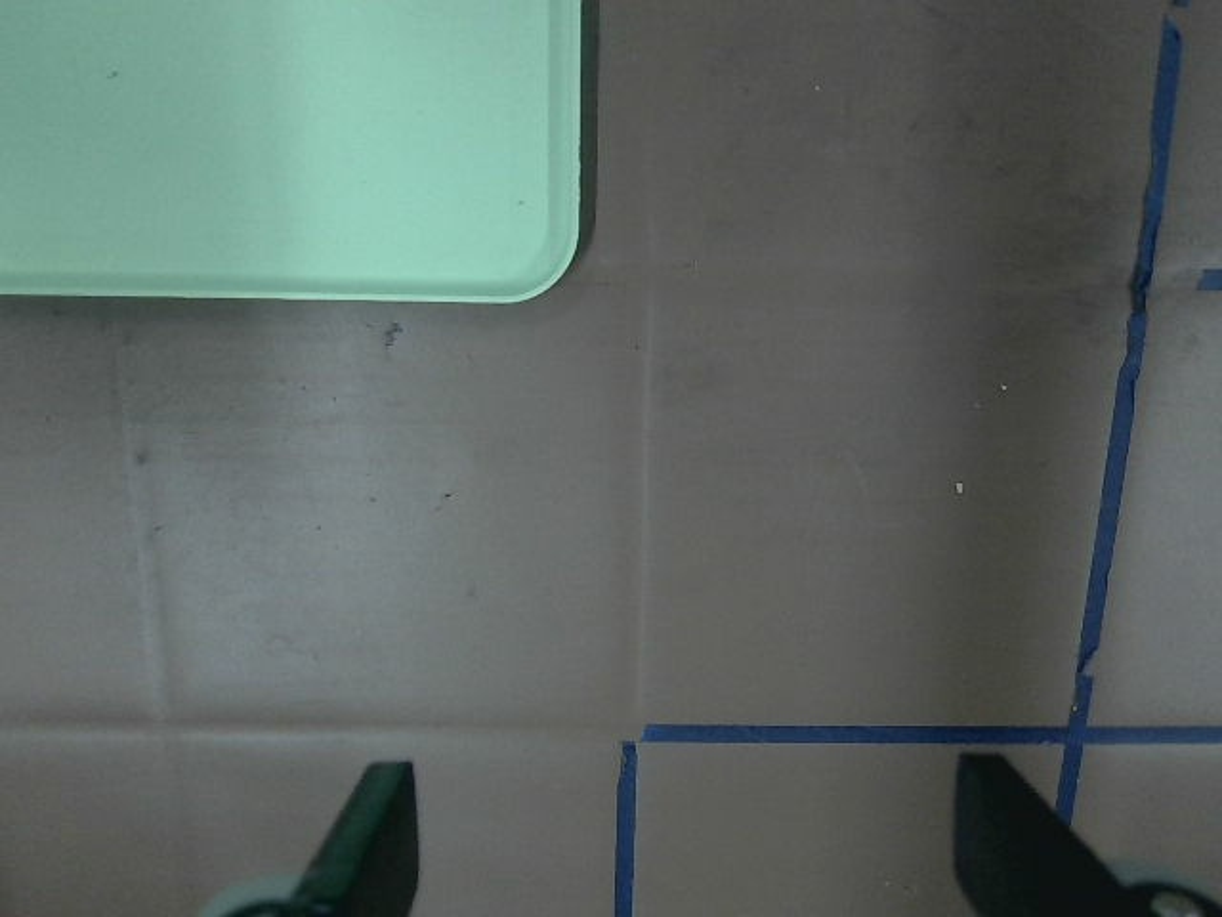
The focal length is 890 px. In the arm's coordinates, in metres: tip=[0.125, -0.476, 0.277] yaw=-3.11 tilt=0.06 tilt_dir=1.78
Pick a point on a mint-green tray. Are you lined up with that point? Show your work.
Mint-green tray: at (201, 148)
Spot straight below the gripper: (637, 488)
Error right in the picture ≈ -0.192 m
Error up in the picture ≈ 0.162 m
Picture right, in the arm's axes = (cos(yaw), sin(yaw)) = (cos(-3.11), sin(-3.11)) = (-1.000, -0.032)
Picture up, in the arm's axes = (-sin(yaw), cos(yaw)) = (0.032, -1.000)
Move = error right × picture right + error up × picture up = -0.192 × (-1.000, -0.032) + 0.162 × (0.032, -1.000) = (0.197, -0.156) m
Target = tip + move = (0.125, -0.476) + (0.197, -0.156) = (0.322, -0.632) m
Length of the move = √(0.197² + (-0.156)²) = 0.251 m
Lined up (within 0.02 m)? 0.251 ≥ 0.02, so no
